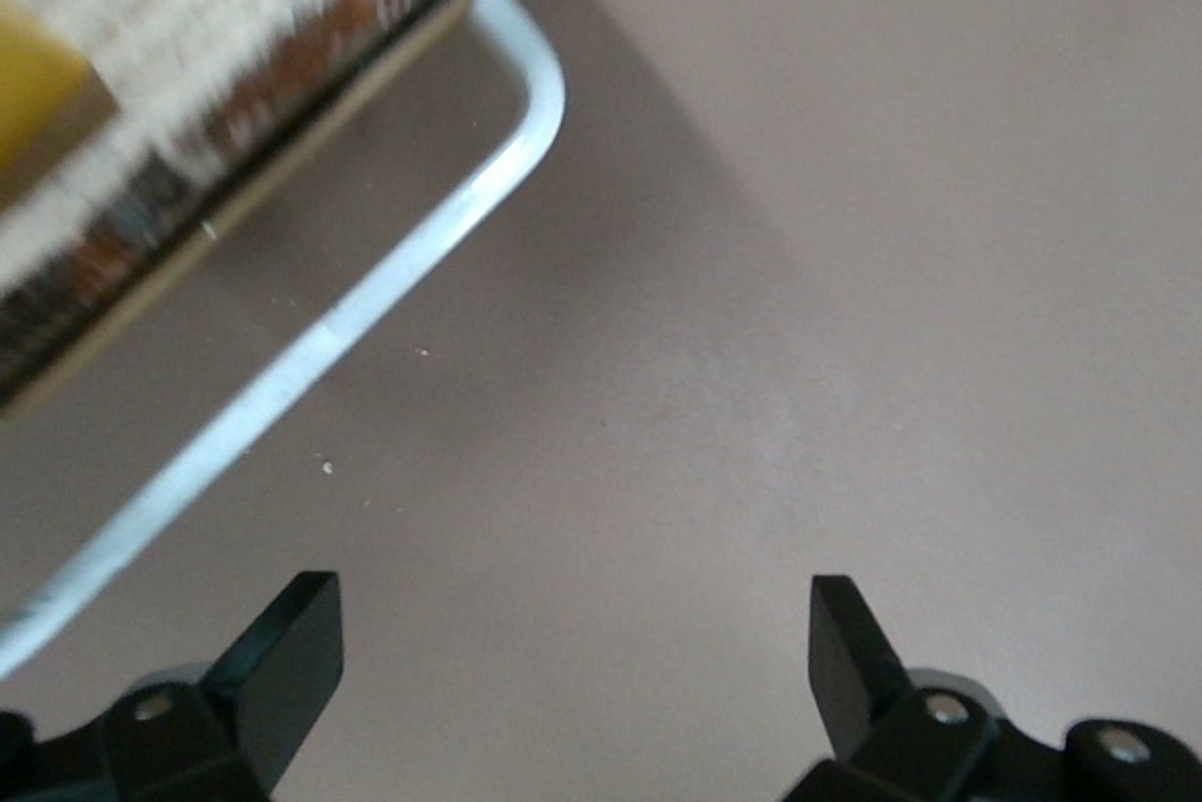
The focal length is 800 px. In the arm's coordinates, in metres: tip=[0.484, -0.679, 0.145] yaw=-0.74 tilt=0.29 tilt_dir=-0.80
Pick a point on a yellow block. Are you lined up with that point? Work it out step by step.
Yellow block: pixel (15, 71)
Spot straight below the gripper: (488, 441)
Offset right in the picture: about -0.095 m
Offset up in the picture: about 0.108 m
Picture right, in the arm's axes = (cos(yaw), sin(yaw)) = (cos(-0.74), sin(-0.74)) = (0.738, -0.674)
Picture up, in the arm's axes = (-sin(yaw), cos(yaw)) = (0.674, 0.738)
Move = offset right * picture right + offset up * picture up = -0.095 * (0.738, -0.674) + 0.108 * (0.674, 0.738) = (0.003, 0.144) m
Target = tip + move = (0.484, -0.679) + (0.003, 0.144) = (0.487, -0.535) m
Distance to move = sqrt(0.003^2 + 0.144^2) = 0.144 m
Lined up (within 0.02 m)? 0.144 >= 0.02, so no
